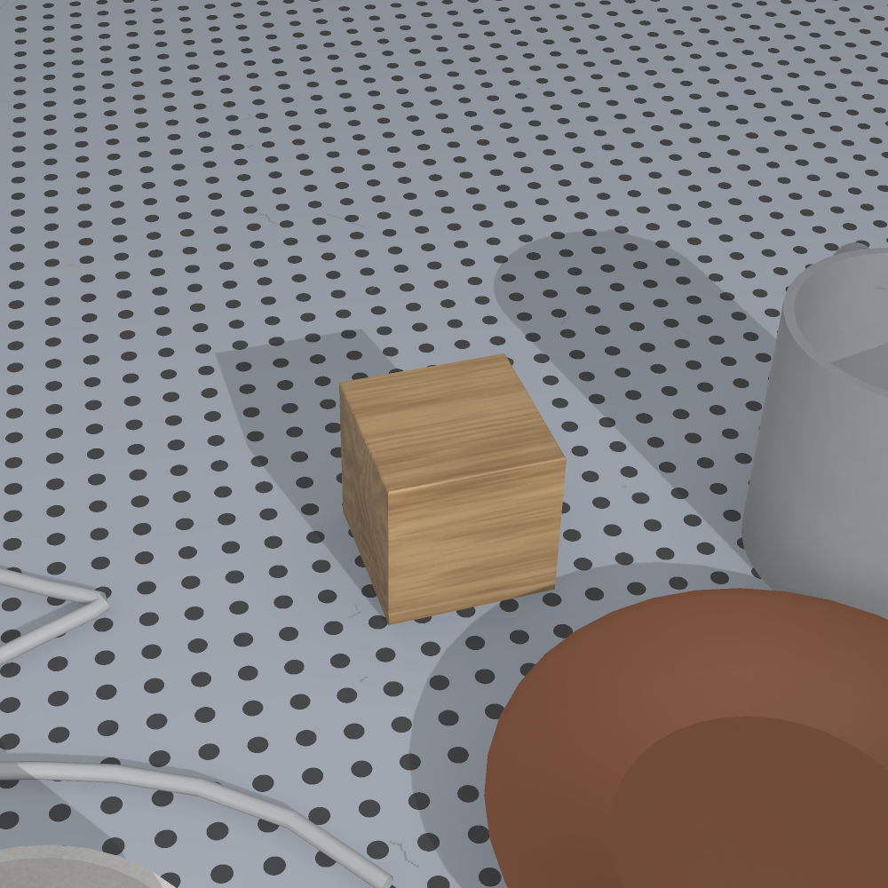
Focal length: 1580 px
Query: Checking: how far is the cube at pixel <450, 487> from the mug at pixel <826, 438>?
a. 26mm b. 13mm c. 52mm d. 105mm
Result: d
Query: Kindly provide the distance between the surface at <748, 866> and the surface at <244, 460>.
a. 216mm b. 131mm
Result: a
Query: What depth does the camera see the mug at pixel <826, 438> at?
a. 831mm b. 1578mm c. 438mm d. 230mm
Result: c
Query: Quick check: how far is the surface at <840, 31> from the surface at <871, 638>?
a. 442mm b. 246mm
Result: a
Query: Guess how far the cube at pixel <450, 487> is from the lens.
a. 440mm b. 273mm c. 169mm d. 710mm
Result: a
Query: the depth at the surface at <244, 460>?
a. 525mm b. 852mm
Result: a
